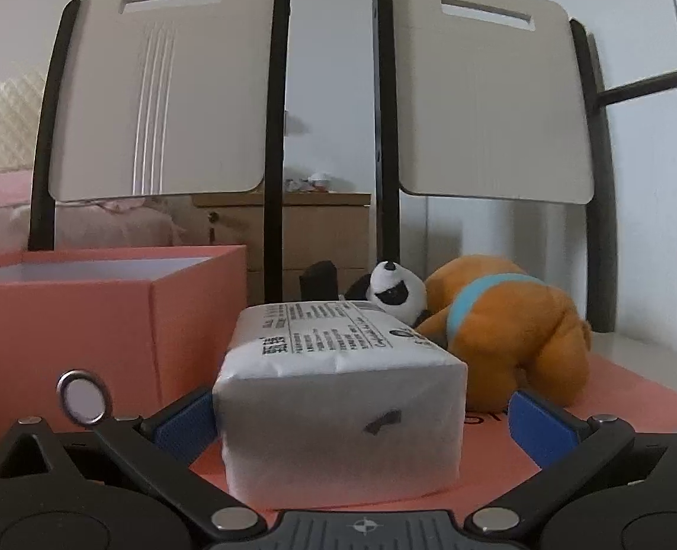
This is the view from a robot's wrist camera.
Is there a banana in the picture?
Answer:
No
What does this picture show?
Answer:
A gripper faces a white wrapped packet on a pinkish-red surface, with a pink box to the left, a panda toy and an orange plush toy behind it, and chairs and wooden furniture in the background.
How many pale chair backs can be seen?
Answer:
There are two pale chair backs.
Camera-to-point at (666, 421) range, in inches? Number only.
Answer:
7.6
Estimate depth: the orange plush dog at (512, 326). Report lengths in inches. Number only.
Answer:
9.2
